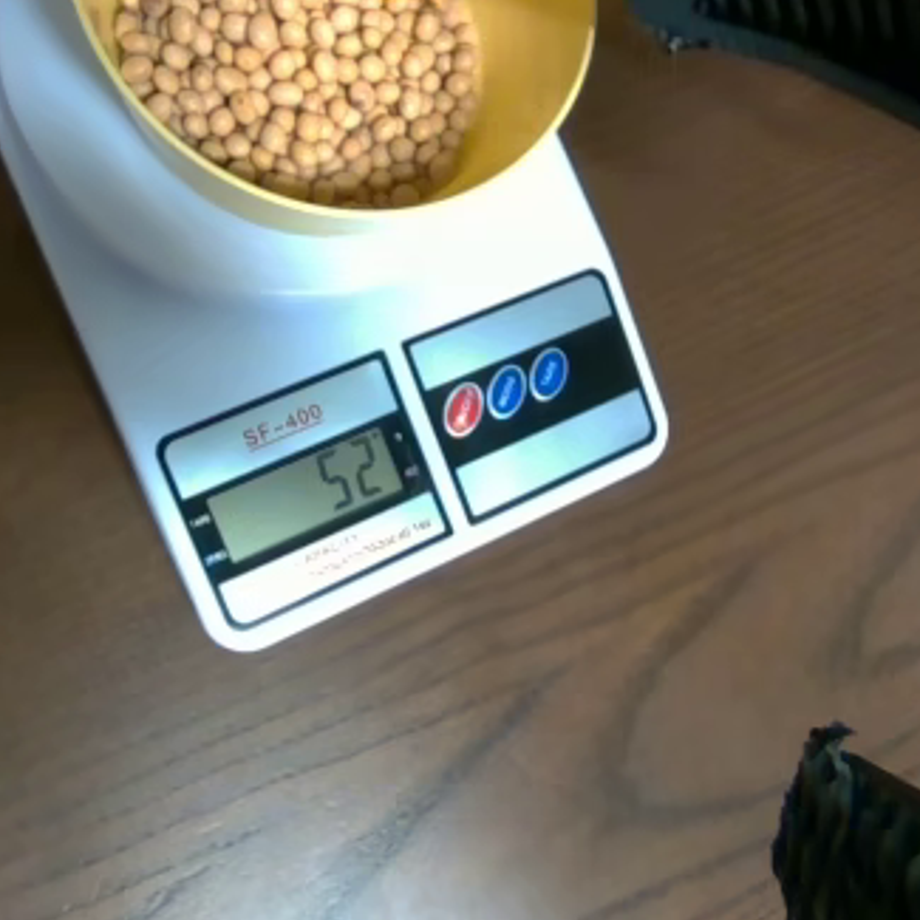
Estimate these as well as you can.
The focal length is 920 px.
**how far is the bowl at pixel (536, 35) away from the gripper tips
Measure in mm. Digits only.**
198

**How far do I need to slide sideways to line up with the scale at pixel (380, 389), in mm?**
right: 6

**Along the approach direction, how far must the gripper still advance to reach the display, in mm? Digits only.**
154

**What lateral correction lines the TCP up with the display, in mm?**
left: 6

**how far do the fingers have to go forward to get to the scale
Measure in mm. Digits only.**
168

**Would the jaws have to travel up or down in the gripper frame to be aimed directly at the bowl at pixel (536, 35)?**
up

